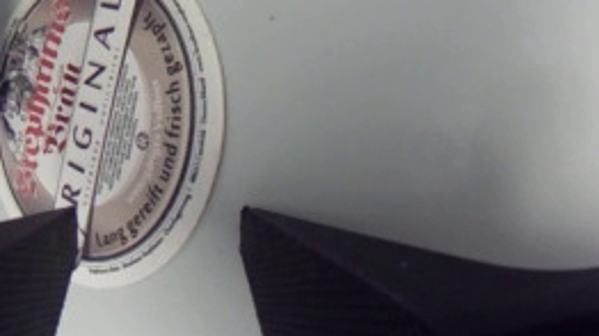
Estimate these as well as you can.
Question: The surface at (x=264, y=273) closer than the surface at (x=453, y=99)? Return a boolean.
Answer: False

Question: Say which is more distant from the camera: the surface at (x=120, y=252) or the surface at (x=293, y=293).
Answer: The surface at (x=120, y=252).

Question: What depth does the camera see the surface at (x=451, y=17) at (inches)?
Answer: About 4.0 in.

